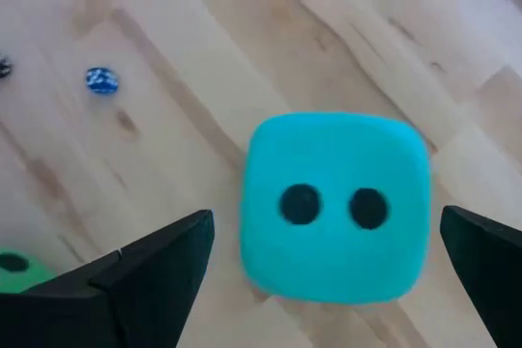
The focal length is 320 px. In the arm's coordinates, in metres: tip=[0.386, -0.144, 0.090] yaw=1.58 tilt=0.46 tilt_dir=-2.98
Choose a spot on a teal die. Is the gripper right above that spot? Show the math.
Teal die: at (336, 203)
Spot straight below the gripper: (335, 221)
Offset right in the image ≈ 0.001 m
Offset up in the image ≈ 0.007 m
Image right, in the arm's axes = (cos(yaw), sin(yaw)) = (cos(1.58), sin(1.58)) = (-0.009, 1.000)
Image up, in the arm's axes = (-sin(yaw), cos(yaw)) = (-1.000, -0.009)
Move = offset right × image right + offset up × image up = 0.001 × (-0.009, 1.000) + 0.007 × (-1.000, -0.009) = (-0.007, 0.001) m
Goal = tip + move = (0.386, -0.144) + (-0.007, 0.001) = (0.379, -0.143) m
Distance to move = √((-0.007)² + 0.001²) = 0.007 m
Lined up (within 0.02 m)? 0.007 < 0.02, so yes
